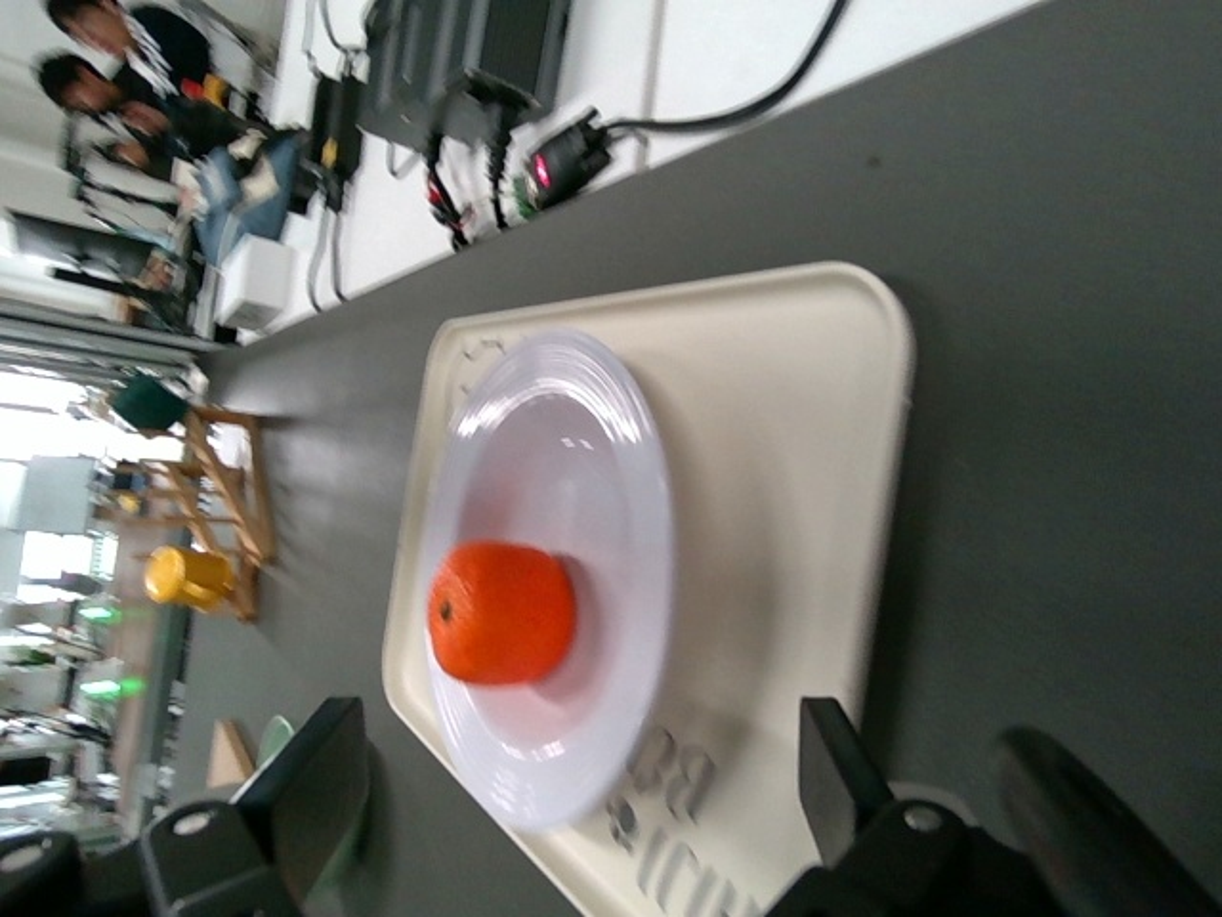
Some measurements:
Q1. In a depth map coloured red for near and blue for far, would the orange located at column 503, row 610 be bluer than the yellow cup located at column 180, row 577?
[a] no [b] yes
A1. [a] no

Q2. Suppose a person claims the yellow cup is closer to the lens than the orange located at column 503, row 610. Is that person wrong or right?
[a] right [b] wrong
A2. [b] wrong

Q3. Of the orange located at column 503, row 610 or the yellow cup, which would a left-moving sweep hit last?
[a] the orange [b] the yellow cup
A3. [b] the yellow cup

